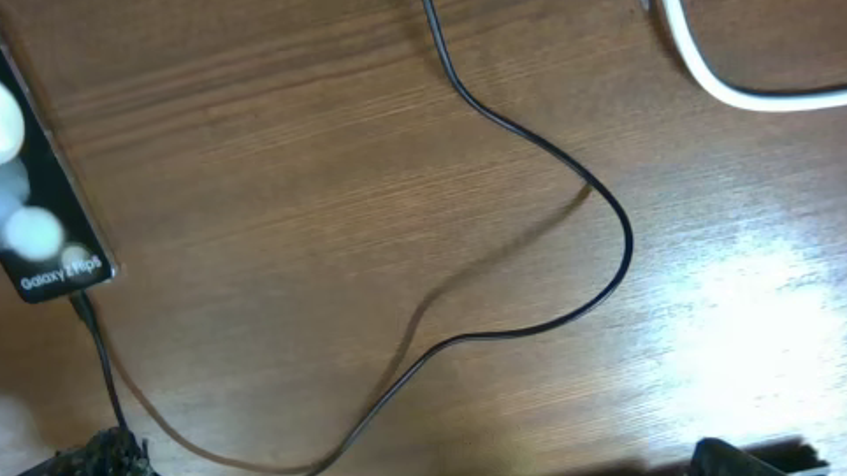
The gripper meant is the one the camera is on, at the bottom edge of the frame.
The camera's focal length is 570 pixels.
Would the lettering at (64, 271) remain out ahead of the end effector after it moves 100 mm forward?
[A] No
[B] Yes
[B] Yes
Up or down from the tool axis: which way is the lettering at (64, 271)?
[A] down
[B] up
[A] down
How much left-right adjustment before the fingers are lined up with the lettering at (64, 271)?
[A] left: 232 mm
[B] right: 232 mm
[A] left: 232 mm
